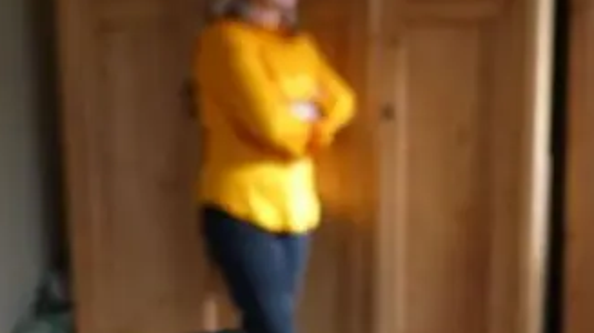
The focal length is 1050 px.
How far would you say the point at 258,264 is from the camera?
2.40 meters

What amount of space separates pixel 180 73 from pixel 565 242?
3.45 ft

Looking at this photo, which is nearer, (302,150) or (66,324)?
(302,150)

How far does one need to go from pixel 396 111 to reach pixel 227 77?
0.42 meters

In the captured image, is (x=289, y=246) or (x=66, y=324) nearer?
(x=289, y=246)

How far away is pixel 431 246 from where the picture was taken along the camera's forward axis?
2.51 m

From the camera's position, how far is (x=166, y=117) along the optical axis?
2.75m

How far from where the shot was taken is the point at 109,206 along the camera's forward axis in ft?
9.31

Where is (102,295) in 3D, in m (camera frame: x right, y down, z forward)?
(-0.52, 0.35, 2.88)

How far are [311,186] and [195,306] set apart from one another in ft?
1.81

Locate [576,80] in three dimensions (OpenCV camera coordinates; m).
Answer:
(0.64, -0.20, 2.39)

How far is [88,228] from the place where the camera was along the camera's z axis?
286 centimetres

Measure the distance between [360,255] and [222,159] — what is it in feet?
1.40

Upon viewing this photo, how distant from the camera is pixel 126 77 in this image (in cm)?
276

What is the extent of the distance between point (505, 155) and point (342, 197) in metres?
0.41

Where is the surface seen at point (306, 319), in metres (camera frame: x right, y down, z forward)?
(0.02, 0.38, 2.63)

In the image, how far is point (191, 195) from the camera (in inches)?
108

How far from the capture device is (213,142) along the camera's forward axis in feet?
7.96

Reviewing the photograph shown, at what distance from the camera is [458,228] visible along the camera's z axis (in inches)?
97.4

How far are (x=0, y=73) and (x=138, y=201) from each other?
1.71ft
